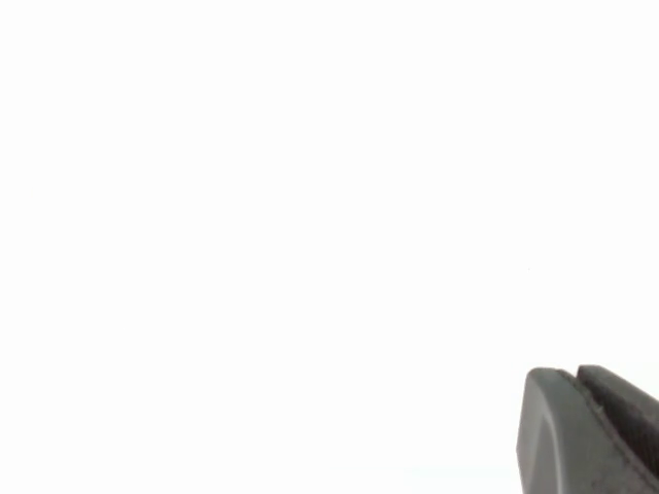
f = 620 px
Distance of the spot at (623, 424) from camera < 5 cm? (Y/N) N.
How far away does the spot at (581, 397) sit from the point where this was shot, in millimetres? 96
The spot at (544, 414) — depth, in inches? 4
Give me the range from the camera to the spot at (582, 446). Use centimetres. 8
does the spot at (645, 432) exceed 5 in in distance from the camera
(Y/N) N.
